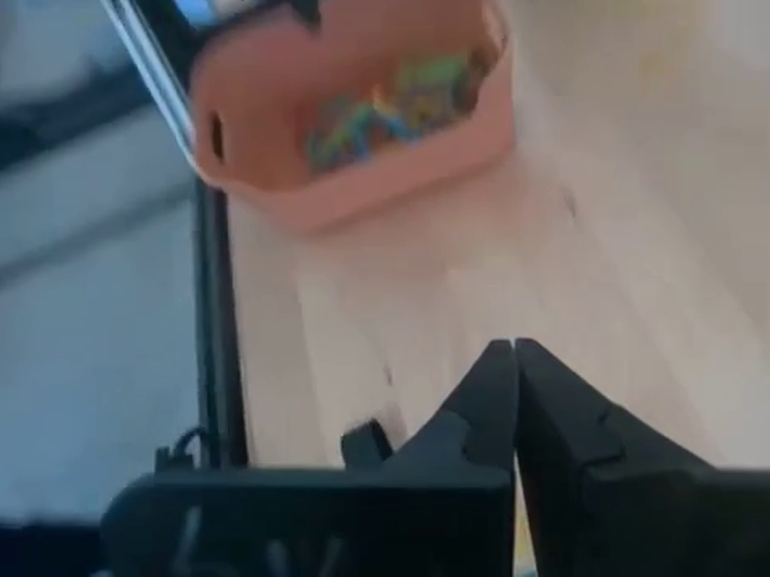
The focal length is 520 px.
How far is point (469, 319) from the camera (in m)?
0.305
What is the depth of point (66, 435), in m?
1.344
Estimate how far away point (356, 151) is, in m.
0.358
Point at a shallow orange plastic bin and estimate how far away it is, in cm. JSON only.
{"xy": [278, 66], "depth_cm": 38.4}
